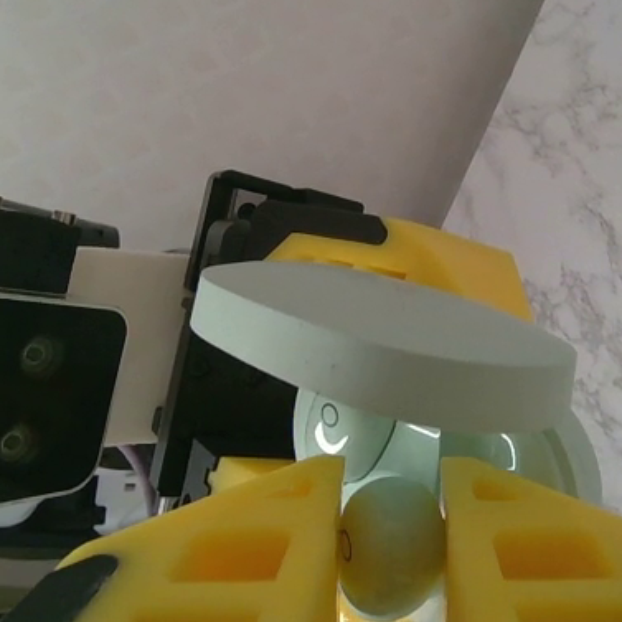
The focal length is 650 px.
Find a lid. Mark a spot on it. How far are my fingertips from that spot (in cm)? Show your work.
Where the fingertips would meet: pixel (392, 485), depth ≈ 9.3 cm
Lid: pixel (381, 330), depth ≈ 7.7 cm
Ahead = object depth - fingertip depth = 7.7 - 9.3 = -1.6 cm
Right of the fingertips ≈ -0.1 cm
Down from the fingertips ≈ -2.5 cm
Straight-line distance = √(ahead² + right² + down²) = √((-1.6)² + (-0.1)² + (-2.5)²) = 3.0 cm
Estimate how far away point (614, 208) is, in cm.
53.7
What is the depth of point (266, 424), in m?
0.167
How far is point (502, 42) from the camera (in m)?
0.752
